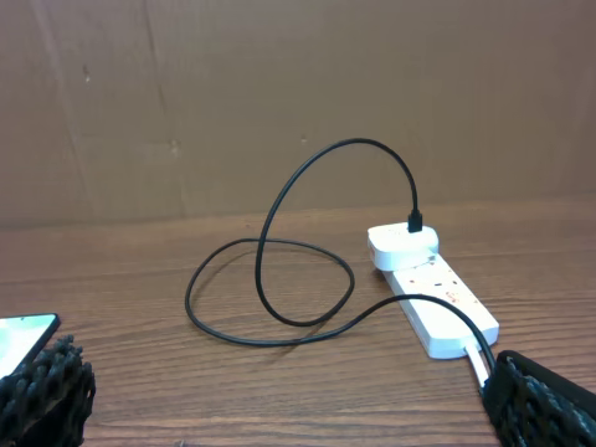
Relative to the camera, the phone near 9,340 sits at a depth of 0.381 m.
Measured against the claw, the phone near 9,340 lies left.
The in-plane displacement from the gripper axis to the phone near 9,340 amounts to 0.276 m to the left and 0.191 m down.
